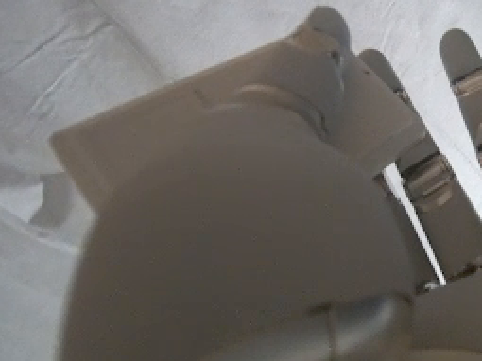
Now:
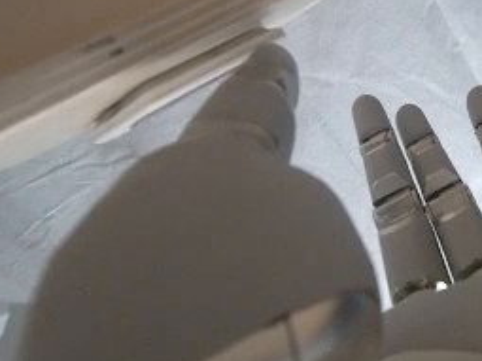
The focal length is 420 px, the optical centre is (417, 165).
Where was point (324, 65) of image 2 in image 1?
out of view
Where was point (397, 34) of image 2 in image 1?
out of view
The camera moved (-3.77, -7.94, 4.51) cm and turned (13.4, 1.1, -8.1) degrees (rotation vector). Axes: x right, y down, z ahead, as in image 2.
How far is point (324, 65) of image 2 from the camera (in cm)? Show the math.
Match in image 1: out of view, so can't triangulate
Depth ≈ 51.1 cm
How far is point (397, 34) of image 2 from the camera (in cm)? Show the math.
Match in image 1: out of view, so can't triangulate
Depth ≈ 53.0 cm
